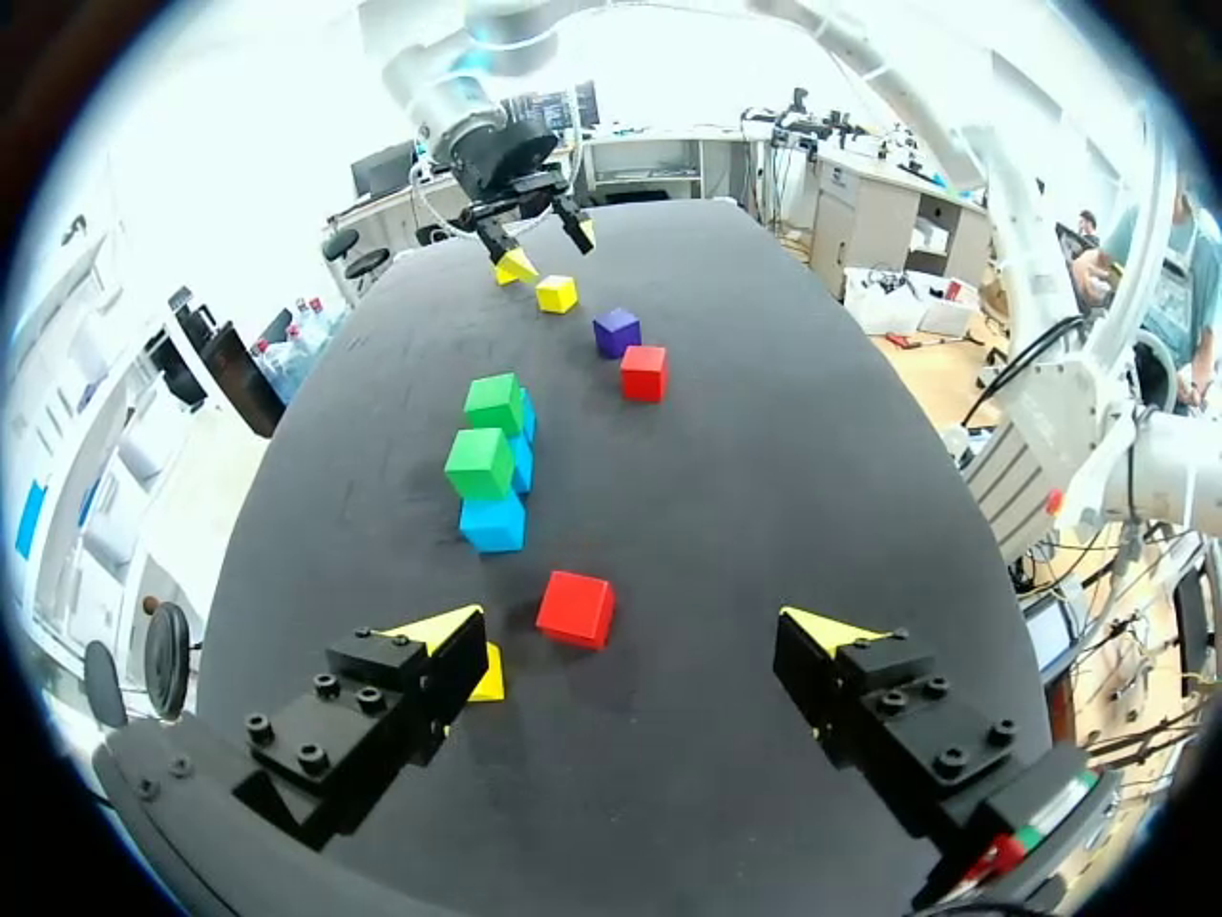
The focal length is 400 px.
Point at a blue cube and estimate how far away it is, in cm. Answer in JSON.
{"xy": [489, 524], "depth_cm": 21.9}
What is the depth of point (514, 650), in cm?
20.1
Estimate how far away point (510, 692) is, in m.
0.186
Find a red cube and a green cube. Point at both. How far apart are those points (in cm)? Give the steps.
Red cube: pixel (579, 602), depth ≈ 18.8 cm
Green cube: pixel (482, 457), depth ≈ 21.0 cm
Offset in the image plane ≈ 9.1 cm
Depth offset = 21.0 - 18.8 = 2.2 cm
Distance = √(offset in the image plane² + depth offset²) = √(9.1² + 2.2²) = 9.4 cm
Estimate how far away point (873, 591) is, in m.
0.200
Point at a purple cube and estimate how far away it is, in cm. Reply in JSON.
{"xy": [617, 329], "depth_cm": 32.5}
